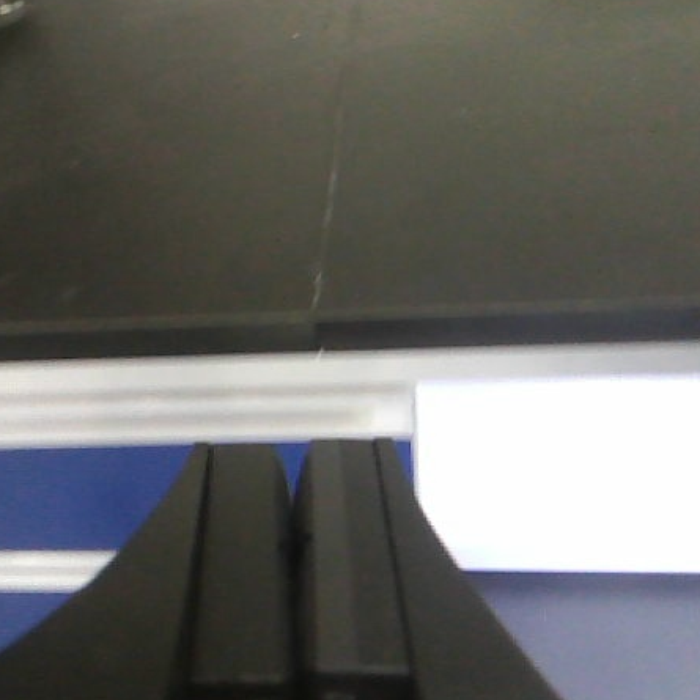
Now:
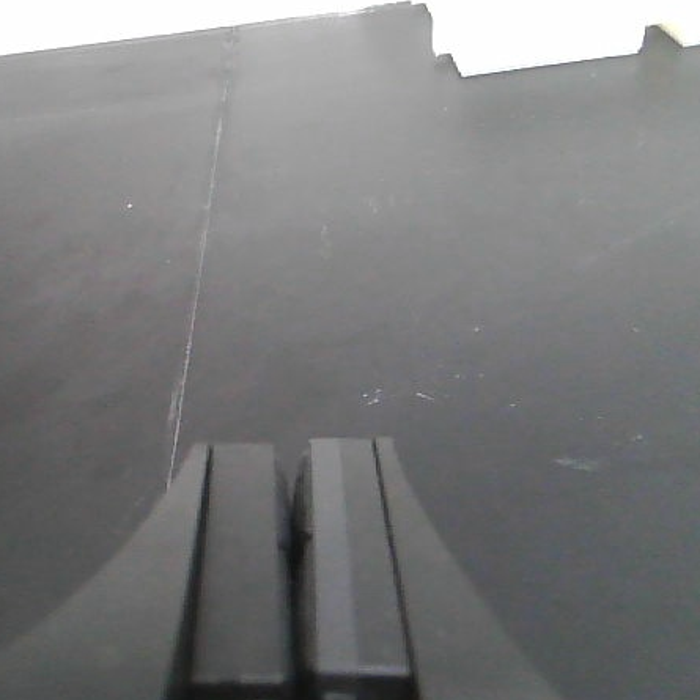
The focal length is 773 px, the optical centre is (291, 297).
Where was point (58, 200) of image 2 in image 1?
[244, 34]
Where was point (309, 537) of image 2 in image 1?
on the gripper
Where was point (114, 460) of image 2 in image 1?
[302, 136]
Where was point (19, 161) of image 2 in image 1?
[211, 15]
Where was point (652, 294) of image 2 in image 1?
[649, 66]
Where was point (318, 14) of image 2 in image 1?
out of view
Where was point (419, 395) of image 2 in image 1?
[489, 109]
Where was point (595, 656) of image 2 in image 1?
[572, 188]
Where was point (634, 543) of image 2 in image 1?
[605, 155]
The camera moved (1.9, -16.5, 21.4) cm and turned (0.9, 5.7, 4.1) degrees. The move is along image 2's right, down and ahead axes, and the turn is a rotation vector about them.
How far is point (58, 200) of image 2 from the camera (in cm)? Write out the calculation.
Match in image 1: (244, 34)
Lens distortion: small
Without the rotation = (244, 34) rotated by (-0.9, -5.7, -4.1) degrees = (148, 51)
Parallax in y = 51 − 200 = -149 px
Pixels from centre = 51 − 297 = -246 px
Depth = (focal length × move down − pixels from centre × move ahead) / parallax = (773 × (-16.5) − (-246) × 21.4) / (-149) = (-12754.5 − (-5264.4)) / (-149) = -7490.1 / (-149) = 50.3 cm
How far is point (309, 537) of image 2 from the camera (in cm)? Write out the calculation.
Match in image 1: it moves with the camera, so can't triangulate
Depth by eye ≈ 9.1 cm
